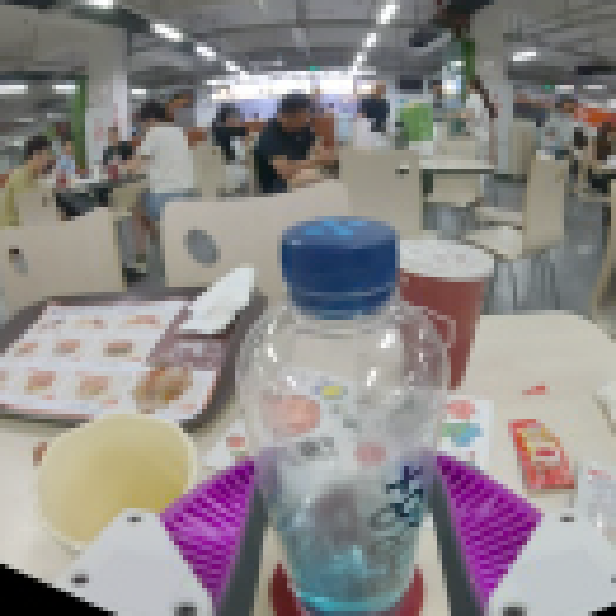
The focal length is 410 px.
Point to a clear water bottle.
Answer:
(340, 392)

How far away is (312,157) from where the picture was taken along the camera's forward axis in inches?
100.22

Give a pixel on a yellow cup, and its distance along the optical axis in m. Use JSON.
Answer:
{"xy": [115, 472], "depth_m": 0.204}

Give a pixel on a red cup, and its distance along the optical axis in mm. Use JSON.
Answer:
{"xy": [449, 289], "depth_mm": 309}

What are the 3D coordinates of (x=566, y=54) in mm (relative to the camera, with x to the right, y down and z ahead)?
(4696, -4837, 5425)

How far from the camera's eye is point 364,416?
0.09 metres

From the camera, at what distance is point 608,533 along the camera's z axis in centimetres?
18.6

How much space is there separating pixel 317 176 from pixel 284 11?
556.1 centimetres

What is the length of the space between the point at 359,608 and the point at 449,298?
0.24 metres

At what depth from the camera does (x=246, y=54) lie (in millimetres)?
6938

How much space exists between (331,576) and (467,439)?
21.6 centimetres

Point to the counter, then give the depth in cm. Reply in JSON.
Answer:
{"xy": [580, 369], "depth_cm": 36.5}

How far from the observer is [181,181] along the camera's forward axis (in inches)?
98.86

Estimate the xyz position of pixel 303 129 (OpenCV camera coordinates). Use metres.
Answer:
(-0.053, -1.151, 2.484)

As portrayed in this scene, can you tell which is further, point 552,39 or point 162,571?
point 552,39

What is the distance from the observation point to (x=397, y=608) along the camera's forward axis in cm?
16.5

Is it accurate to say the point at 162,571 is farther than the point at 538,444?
No

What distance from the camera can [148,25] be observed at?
4.55 m

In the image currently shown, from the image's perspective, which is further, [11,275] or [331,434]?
[11,275]

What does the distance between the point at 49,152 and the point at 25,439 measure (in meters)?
2.99

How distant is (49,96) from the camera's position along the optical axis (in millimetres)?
5800

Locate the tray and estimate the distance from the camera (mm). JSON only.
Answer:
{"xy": [86, 355], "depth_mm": 446}
